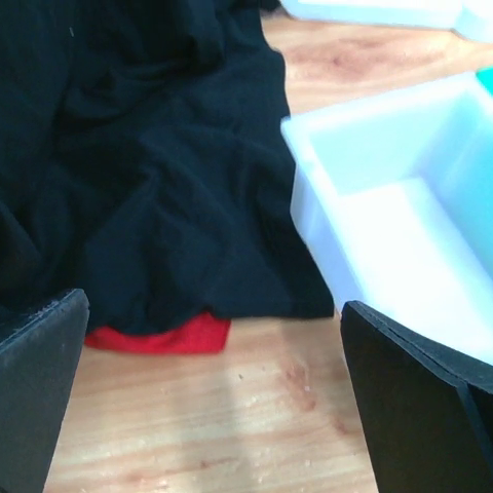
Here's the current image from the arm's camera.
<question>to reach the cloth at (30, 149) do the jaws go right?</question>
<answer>No</answer>
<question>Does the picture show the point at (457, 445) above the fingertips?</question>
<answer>No</answer>
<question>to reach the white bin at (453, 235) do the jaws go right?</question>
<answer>Yes</answer>
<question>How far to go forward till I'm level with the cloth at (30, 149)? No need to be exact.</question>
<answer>Around 97 mm</answer>
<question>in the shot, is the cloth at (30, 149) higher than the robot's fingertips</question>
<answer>Yes</answer>
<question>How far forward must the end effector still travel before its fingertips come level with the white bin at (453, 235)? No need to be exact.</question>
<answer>Around 117 mm</answer>
